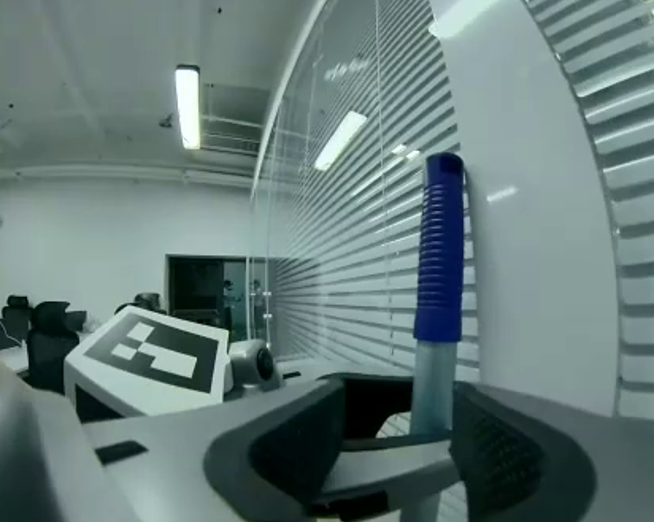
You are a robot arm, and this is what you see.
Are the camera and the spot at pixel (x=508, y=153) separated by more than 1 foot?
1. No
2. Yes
1
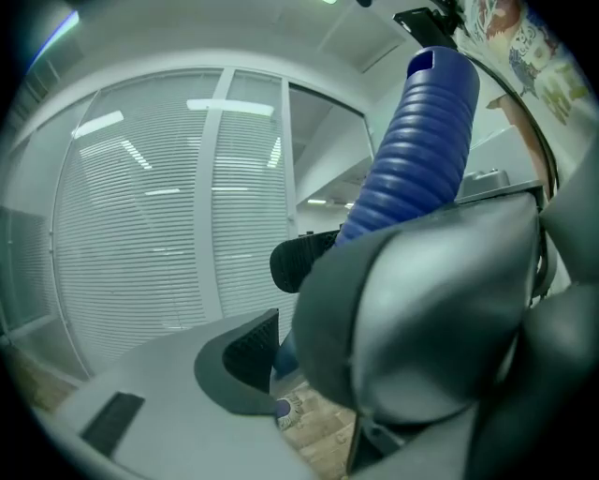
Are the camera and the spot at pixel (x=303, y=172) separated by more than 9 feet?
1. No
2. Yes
2
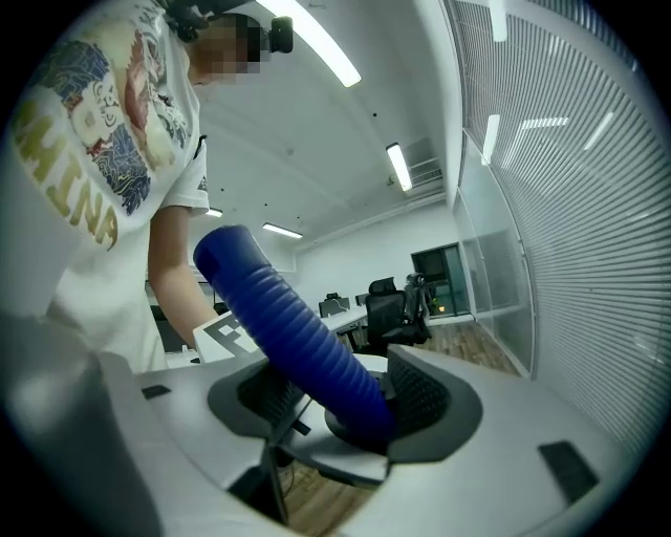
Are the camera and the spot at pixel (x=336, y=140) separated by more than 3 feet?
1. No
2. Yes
2
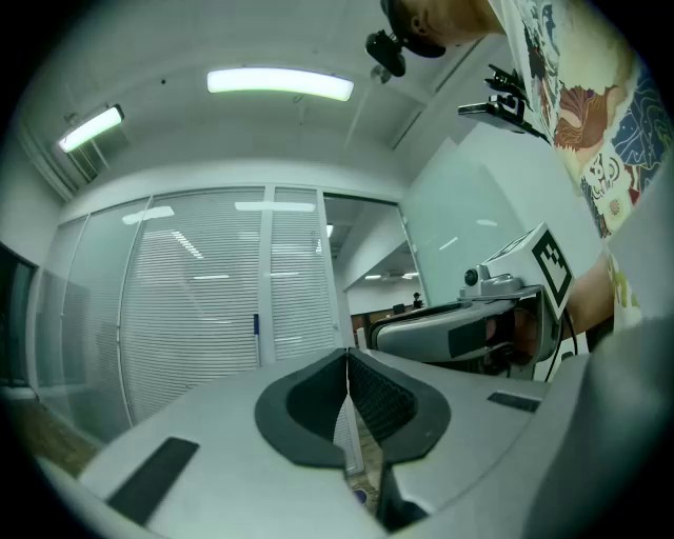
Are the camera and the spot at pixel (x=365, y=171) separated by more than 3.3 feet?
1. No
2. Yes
2
